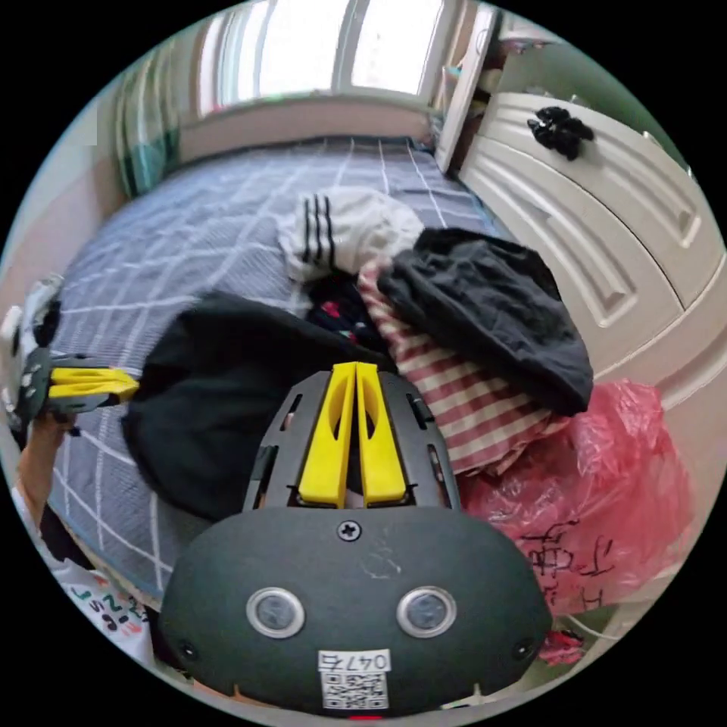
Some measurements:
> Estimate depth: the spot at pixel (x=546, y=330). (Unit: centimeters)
It's roughly 19.9cm from the lens.
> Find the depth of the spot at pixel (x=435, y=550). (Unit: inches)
1.5in, roughly.
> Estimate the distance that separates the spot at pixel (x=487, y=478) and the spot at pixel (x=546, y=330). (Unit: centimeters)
Straight line: 20.0cm.
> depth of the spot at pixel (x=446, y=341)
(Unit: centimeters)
The camera is 22.2cm from the spot at pixel (x=446, y=341).
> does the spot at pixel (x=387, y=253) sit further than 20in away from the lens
no
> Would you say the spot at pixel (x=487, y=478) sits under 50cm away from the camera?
yes
